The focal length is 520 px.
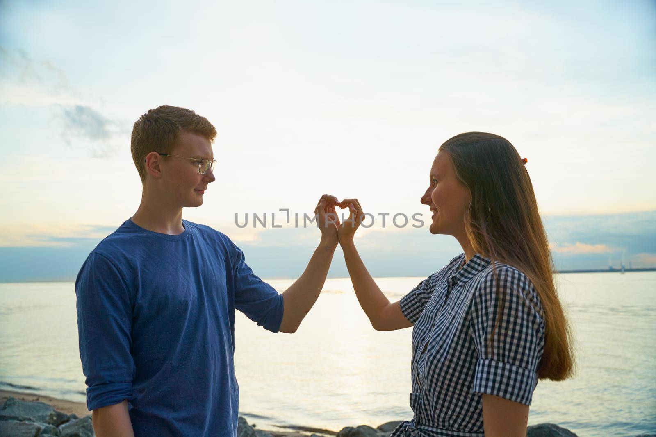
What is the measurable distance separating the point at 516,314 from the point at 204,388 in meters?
1.42

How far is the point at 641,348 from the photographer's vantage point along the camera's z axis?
53.1 ft

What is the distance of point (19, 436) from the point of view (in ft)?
22.4

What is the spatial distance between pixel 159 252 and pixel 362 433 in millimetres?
5098

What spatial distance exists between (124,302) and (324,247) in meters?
1.32

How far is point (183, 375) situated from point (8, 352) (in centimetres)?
1724

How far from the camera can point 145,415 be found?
7.36ft

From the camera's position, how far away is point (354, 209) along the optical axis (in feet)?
10.7

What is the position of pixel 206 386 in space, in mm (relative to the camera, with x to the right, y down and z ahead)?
(-555, 763, 2377)

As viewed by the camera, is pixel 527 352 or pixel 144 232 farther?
pixel 144 232

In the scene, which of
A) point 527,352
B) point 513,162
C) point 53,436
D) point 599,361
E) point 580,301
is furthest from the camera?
point 580,301

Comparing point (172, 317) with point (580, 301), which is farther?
point (580, 301)

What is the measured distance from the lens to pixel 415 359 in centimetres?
217

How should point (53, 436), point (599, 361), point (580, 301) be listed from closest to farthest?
point (53, 436), point (599, 361), point (580, 301)

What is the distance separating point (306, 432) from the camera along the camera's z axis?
27.5 feet

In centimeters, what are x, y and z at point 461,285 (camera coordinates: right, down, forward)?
(54, 27, 211)

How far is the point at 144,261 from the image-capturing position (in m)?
2.38

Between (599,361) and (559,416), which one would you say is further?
(599,361)

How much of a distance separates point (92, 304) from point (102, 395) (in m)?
0.37

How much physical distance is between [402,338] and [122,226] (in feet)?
51.5

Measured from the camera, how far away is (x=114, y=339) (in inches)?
84.7

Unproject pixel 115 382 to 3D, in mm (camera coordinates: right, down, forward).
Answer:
(-867, 670, 2131)

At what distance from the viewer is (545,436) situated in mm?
6535
